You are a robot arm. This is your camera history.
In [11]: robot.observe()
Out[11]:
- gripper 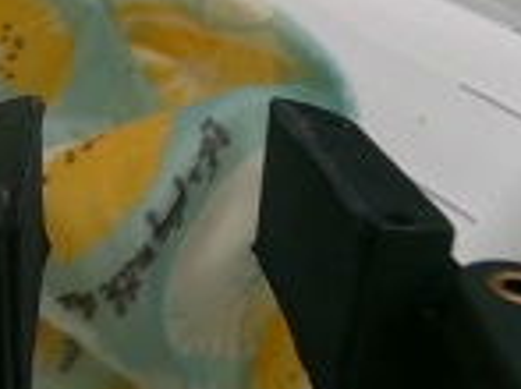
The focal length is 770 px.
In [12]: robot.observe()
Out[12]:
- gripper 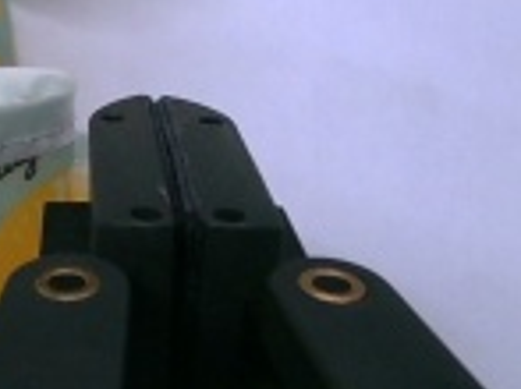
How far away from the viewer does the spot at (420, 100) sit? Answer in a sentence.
The camera is separated from the spot at (420, 100) by 176 mm.
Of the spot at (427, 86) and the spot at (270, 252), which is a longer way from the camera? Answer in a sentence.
Comparing the spot at (270, 252) and the spot at (427, 86), the more distant object is the spot at (427, 86).
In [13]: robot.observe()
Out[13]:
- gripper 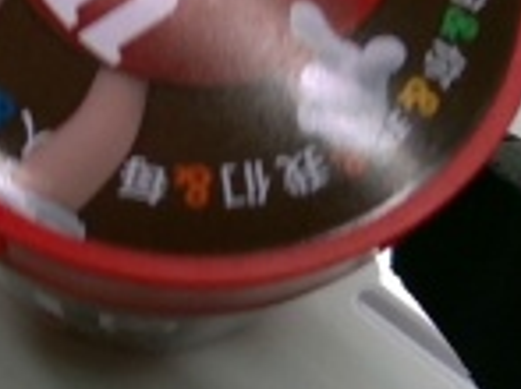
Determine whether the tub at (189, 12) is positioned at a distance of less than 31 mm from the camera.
no
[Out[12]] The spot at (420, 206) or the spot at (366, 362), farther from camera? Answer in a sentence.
For the spot at (420, 206) versus the spot at (366, 362), the deeper object is the spot at (420, 206).
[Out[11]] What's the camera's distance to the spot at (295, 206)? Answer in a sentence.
From where the picture was taken, the spot at (295, 206) is about 93 mm away.
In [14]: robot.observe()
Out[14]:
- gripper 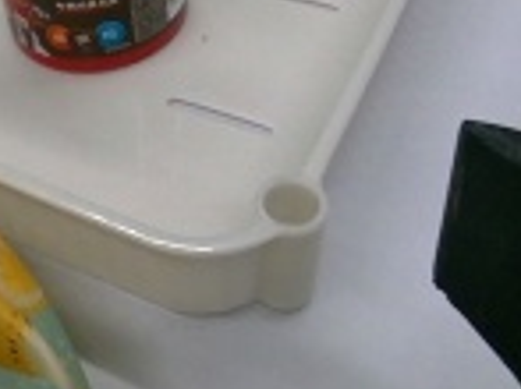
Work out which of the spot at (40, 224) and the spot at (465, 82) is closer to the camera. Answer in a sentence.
In this photo, of the spot at (40, 224) and the spot at (465, 82), the one closer to the camera is the spot at (40, 224).
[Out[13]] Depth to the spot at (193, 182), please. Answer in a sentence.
Seen from the camera, the spot at (193, 182) lies at a depth of 76 mm.
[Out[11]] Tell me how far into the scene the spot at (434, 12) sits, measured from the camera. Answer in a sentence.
Seen from the camera, the spot at (434, 12) lies at a depth of 361 mm.
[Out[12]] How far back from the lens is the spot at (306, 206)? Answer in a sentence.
The spot at (306, 206) has a depth from the camera of 160 mm.
